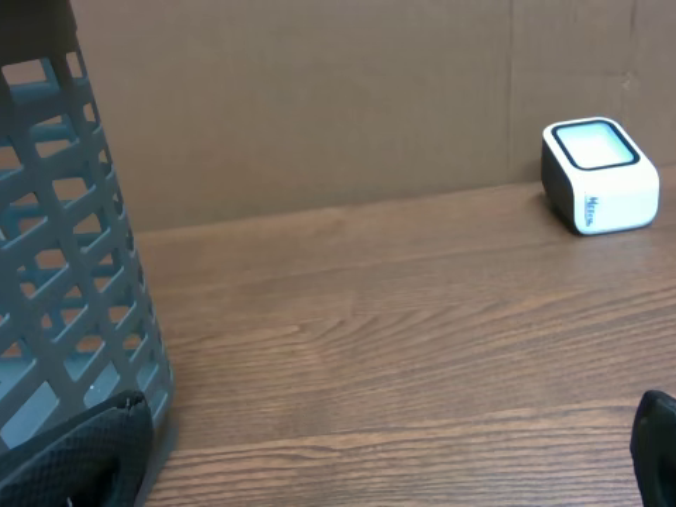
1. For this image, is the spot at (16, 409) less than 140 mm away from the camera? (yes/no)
No
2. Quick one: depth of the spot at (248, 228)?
617 mm
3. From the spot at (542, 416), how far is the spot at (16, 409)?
275 mm
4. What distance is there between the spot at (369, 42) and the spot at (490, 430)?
452 mm
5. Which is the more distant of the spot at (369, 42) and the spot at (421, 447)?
The spot at (369, 42)
